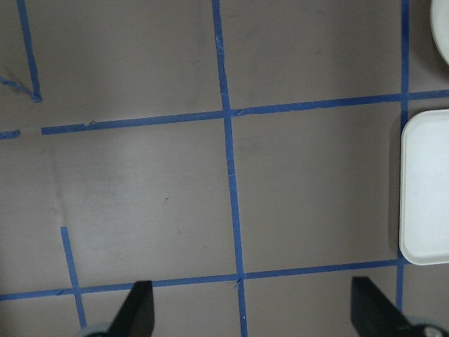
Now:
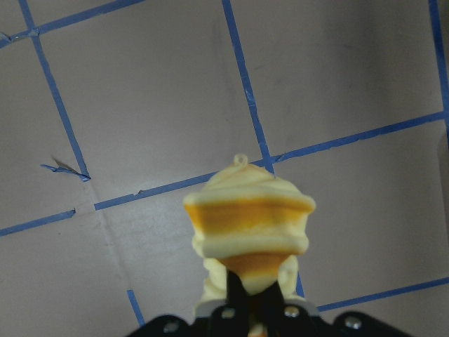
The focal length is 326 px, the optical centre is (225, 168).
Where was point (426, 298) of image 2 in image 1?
hidden
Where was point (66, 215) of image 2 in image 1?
[10, 135]
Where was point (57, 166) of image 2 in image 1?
[9, 79]
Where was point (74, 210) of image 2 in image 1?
[18, 131]
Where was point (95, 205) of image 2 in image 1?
[43, 129]
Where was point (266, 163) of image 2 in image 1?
[226, 115]
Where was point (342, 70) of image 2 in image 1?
[311, 35]
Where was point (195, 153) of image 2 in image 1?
[155, 92]
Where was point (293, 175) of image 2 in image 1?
[250, 132]
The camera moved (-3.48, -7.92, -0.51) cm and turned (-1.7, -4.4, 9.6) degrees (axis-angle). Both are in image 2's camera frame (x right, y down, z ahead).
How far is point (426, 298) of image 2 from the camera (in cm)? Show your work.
In image 1: hidden, so can't triangulate
Depth by eye ~ 48.1 cm
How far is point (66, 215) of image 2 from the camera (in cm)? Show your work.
In image 1: (10, 135)
Lens distortion: small
Without the rotation = (10, 135) rotated by (1.7, 4.4, -9.6) degrees = (41, 160)
Parallax in y = 160 - 215 = -55 px
Pixels from centre = 160 - 168 = -8 px
Depth = (focal length * move down - pixels from centre * move ahead) / parallax = (326 * (-7.92) - (-8) * (-0.51)) / (-55) = (-2581.92 - 4.08) / (-55) = -2586 / (-55) = 47.0 cm
